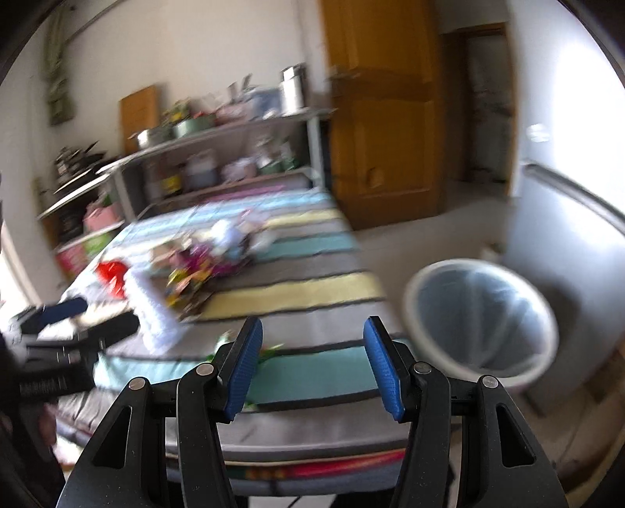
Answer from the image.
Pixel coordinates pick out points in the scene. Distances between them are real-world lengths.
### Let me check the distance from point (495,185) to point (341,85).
I get 255.5 centimetres.

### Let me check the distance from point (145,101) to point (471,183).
I get 325.6 centimetres.

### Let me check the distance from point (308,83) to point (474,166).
I get 255.6 centimetres.

